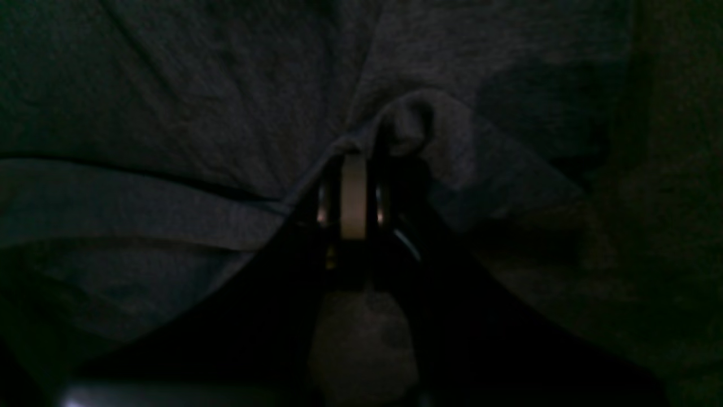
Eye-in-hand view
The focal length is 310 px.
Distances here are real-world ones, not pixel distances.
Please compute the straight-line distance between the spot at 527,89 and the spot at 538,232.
0.05m
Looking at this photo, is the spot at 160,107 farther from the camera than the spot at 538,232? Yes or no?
Yes
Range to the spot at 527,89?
0.09m
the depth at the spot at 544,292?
0.11m
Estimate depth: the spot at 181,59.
0.13m
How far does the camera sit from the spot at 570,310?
0.11m
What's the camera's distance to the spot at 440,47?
0.09m
